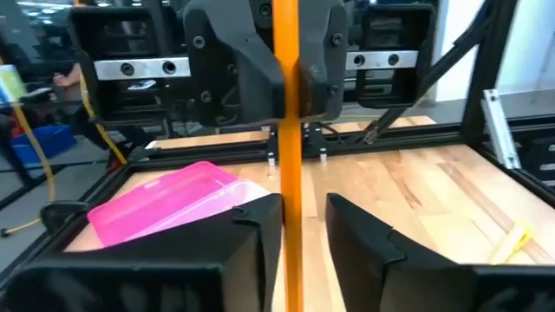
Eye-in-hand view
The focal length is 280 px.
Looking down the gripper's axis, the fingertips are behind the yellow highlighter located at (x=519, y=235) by 7.6 in.
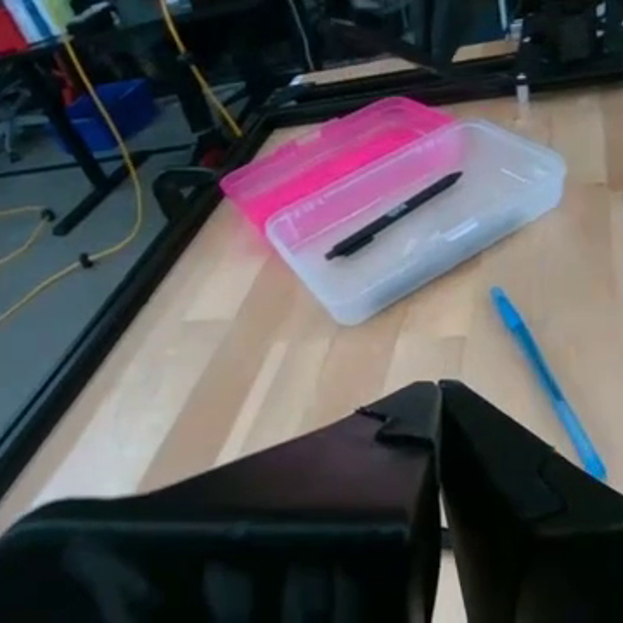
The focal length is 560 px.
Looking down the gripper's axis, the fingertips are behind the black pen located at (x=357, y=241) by 13.6 in.
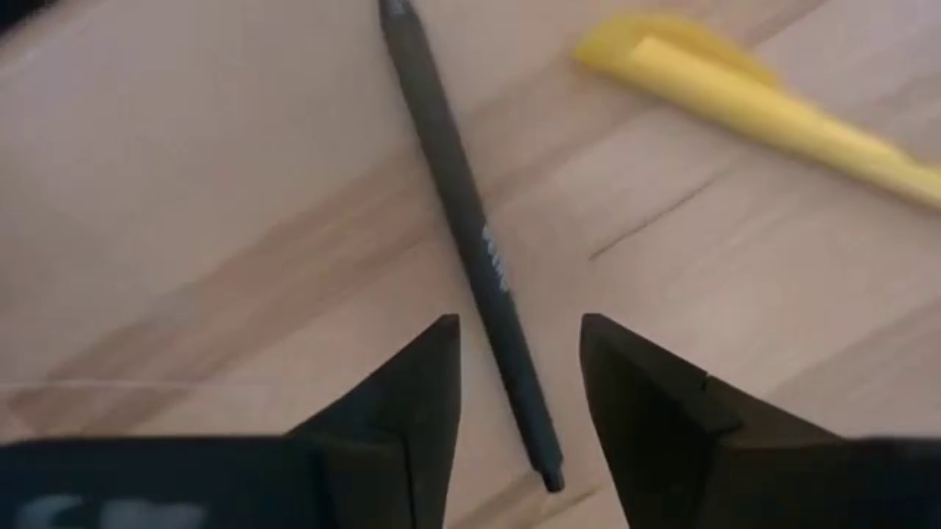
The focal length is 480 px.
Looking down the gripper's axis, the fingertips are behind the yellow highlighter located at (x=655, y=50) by 0.8 in.
